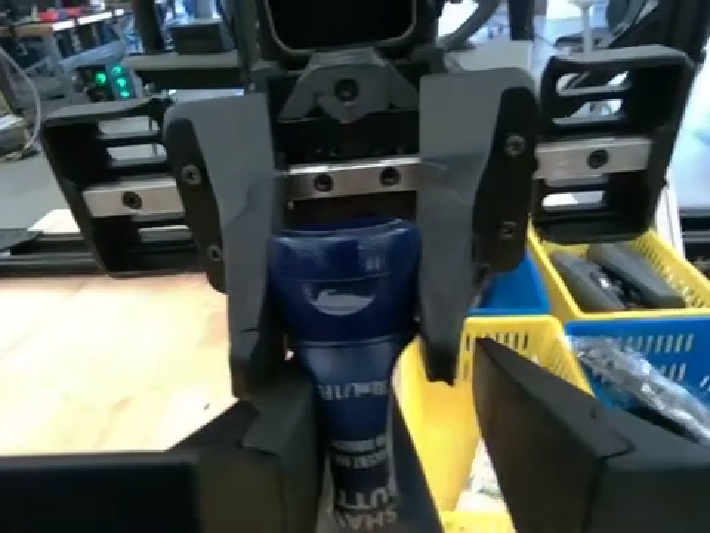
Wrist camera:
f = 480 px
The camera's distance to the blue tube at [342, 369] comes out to 85 millimeters.
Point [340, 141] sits 145 millimeters from the camera.
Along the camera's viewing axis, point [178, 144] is 126 millimeters out.
